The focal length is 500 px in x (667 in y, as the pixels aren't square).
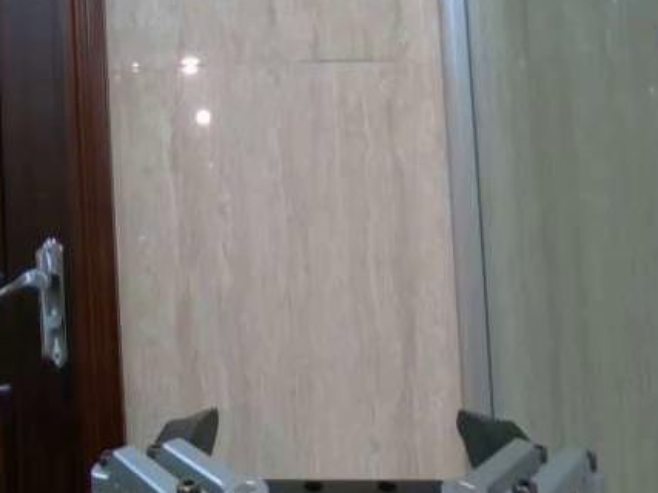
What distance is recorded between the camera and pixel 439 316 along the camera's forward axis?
75.6cm

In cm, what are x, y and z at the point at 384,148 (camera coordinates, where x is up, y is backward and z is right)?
(11.0, -75.7, 8.4)

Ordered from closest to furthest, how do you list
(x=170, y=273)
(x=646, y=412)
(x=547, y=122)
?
(x=646, y=412), (x=547, y=122), (x=170, y=273)

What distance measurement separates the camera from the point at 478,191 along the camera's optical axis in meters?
0.736

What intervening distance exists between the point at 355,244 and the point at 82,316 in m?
0.383

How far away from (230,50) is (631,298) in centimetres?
55.5

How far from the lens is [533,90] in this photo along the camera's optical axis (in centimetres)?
63.1

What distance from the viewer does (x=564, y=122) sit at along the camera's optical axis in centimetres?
58.2

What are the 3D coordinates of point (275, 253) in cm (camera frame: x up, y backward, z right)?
(-0.8, -72.1, -7.6)

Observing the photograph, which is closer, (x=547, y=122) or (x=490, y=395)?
(x=547, y=122)

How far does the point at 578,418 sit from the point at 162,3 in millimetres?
672

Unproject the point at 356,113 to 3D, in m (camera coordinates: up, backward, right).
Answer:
(0.149, -0.754, 0.042)

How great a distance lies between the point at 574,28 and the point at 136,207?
57.1cm

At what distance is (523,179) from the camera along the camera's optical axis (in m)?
0.649

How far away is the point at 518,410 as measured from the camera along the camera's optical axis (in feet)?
2.163

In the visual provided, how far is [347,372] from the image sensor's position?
730 mm

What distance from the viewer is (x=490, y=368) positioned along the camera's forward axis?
2.334ft

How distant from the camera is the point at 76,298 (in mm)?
659

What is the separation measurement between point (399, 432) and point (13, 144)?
0.668m

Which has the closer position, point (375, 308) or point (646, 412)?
point (646, 412)

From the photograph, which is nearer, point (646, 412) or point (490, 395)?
point (646, 412)

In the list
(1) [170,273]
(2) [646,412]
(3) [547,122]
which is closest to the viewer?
(2) [646,412]

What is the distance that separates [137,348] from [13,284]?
0.224 meters
